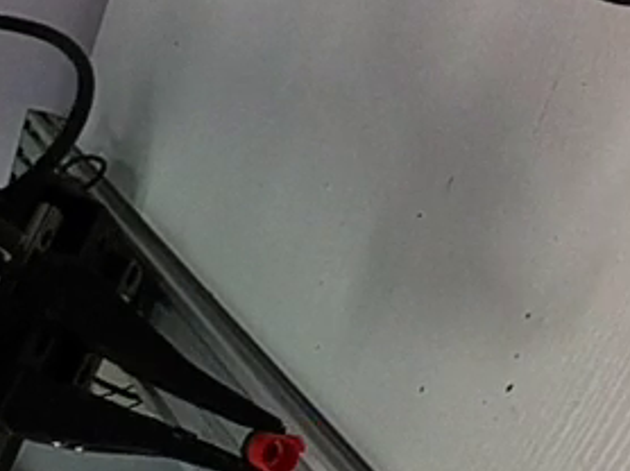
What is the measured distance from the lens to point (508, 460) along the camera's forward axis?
310 millimetres

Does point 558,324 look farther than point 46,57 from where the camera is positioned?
No

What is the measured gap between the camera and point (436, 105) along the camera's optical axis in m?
0.361

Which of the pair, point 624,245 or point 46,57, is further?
point 46,57

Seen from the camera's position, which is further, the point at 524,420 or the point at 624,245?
the point at 524,420

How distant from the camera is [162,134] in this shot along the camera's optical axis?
56.3 centimetres

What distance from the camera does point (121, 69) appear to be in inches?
24.95

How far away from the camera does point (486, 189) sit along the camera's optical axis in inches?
13.21

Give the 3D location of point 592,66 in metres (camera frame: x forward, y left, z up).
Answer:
(0.298, -0.112, 0.068)

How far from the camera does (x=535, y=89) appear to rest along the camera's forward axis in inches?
12.53

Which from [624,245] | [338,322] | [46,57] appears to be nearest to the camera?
[624,245]

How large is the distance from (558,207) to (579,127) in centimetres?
3.3

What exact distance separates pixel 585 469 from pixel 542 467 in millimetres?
20

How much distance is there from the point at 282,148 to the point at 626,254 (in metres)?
0.226

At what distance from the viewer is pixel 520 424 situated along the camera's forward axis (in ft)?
1.014

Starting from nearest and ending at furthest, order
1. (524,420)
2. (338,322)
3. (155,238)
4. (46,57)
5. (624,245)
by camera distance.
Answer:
(624,245) < (524,420) < (338,322) < (155,238) < (46,57)

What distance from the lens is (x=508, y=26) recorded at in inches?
13.04

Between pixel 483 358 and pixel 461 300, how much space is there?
2.8cm

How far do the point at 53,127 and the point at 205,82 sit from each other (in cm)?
24.5

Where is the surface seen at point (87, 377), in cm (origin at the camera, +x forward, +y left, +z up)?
(23.2, 7.1, -4.4)

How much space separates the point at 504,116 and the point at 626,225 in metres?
0.077

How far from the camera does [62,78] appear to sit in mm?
686

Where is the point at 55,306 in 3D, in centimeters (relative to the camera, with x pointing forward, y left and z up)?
(21.7, 7.5, -2.0)
